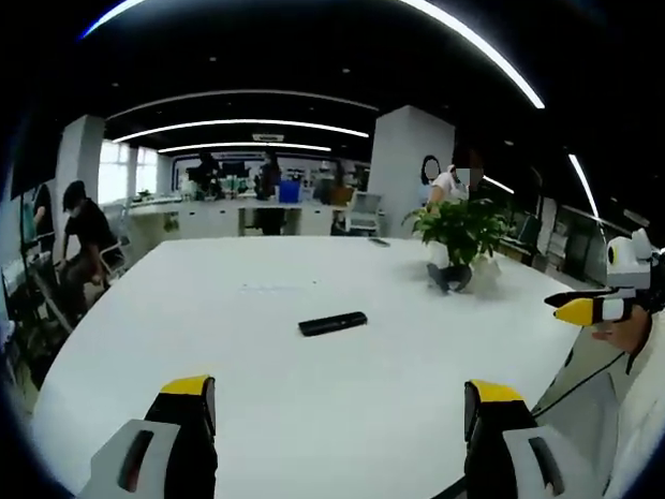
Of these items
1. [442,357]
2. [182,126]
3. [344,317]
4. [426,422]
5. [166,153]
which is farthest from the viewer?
[166,153]

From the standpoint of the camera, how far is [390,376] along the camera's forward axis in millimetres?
323

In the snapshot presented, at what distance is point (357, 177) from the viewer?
189.54 inches

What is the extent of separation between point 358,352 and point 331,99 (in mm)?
3592

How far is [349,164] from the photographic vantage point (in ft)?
16.195

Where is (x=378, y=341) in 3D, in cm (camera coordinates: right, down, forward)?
(8.9, 18.1, 41.5)

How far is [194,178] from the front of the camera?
3866 millimetres

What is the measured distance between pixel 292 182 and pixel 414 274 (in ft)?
8.279

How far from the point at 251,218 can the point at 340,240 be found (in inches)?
96.45

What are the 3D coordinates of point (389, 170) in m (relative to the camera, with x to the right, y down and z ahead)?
(0.783, -1.112, 2.956)

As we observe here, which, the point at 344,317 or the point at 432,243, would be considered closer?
the point at 344,317

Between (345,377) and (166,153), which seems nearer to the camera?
(345,377)

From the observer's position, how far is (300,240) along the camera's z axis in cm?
108.9

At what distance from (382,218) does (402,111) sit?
154.8 centimetres

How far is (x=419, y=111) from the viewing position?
2411 millimetres

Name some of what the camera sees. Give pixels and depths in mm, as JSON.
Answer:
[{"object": "big white table", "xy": [309, 422], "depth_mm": 232}]

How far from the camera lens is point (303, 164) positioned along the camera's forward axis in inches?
191.74

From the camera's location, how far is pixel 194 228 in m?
2.251
